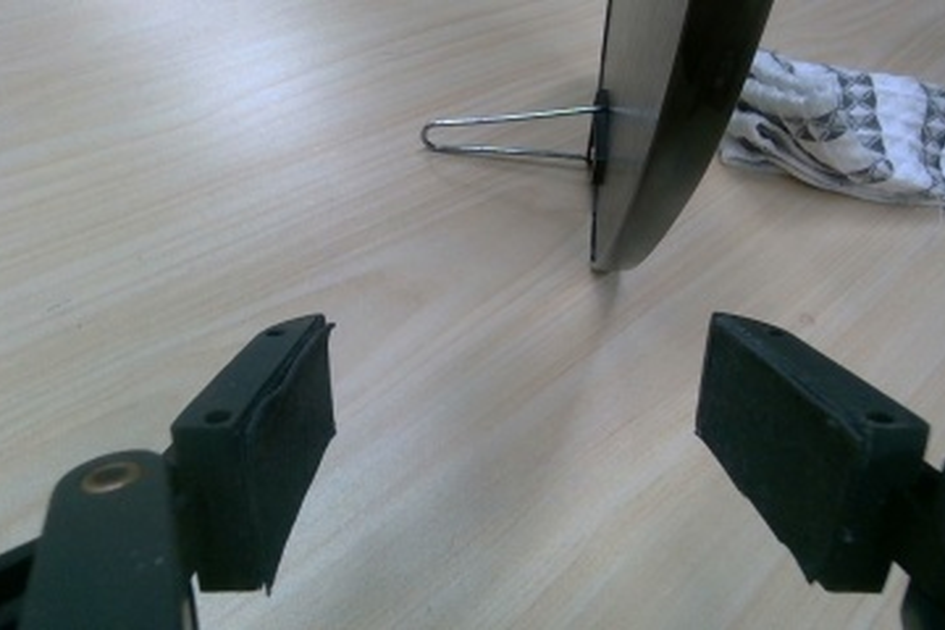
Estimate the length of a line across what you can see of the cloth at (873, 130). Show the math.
Actual size ≈ 5.5 cm
Edge pixels: (864, 197), (882, 74)
Size in the image = √((882 - 864)² + (197 - 74)²) = 124 px
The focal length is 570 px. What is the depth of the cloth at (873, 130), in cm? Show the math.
Distance from the camera = focal length × actual size / size in the image = 570 × 5.5 / 124 = 25.3 cm
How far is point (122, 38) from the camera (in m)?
0.254
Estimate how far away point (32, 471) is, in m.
0.152
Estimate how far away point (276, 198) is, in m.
0.215
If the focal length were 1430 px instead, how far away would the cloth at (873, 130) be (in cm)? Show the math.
Distance from the camera = focal length × actual size / size in the image = 1430 × 5.5 / 124 = 63.4 cm
